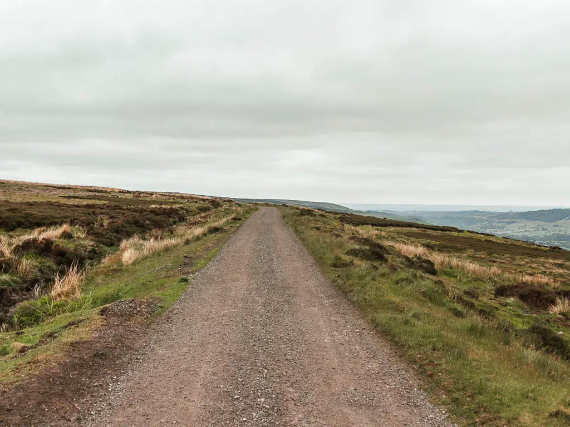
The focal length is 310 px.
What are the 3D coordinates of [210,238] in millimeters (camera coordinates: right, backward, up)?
(-5948, -24609, -1983)

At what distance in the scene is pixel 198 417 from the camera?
492 cm

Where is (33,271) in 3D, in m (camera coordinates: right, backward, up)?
(-11.82, -14.46, -2.71)

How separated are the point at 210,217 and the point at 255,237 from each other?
15725 mm

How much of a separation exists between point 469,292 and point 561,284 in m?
10.8

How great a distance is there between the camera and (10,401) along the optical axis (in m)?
4.86

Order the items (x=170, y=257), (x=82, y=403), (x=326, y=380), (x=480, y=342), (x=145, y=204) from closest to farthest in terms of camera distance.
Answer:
(x=82, y=403)
(x=326, y=380)
(x=480, y=342)
(x=170, y=257)
(x=145, y=204)

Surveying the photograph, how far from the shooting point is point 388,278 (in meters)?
14.2

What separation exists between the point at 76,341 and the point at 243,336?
377 cm

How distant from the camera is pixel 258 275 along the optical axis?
14.3 metres

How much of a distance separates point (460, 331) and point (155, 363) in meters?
8.08

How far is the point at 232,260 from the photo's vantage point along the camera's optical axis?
56.8ft

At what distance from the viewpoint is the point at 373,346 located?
7.72 meters

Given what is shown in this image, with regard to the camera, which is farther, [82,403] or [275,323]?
[275,323]

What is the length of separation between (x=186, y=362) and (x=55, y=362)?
2.46m

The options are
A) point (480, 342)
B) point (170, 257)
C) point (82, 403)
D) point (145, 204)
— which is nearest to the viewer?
point (82, 403)

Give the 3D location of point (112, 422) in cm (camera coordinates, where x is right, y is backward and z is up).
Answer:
(-268, -479, -326)

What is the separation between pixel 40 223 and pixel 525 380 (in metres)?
30.6

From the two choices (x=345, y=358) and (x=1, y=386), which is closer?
(x=1, y=386)

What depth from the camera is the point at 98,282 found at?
1391 cm

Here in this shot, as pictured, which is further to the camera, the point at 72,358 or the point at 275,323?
the point at 275,323

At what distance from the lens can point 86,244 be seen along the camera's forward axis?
20.3m

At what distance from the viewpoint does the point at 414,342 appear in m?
7.57
